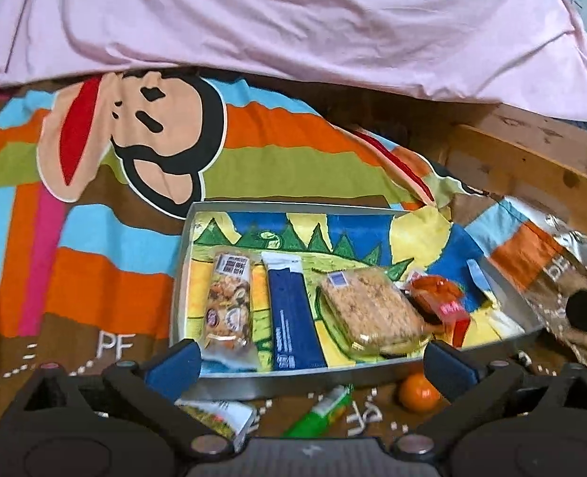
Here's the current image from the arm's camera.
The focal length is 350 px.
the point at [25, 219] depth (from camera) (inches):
12.3
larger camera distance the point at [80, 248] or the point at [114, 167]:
point at [114, 167]
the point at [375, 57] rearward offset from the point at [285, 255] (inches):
6.3
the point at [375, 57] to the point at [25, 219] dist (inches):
23.3
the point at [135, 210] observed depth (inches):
14.7
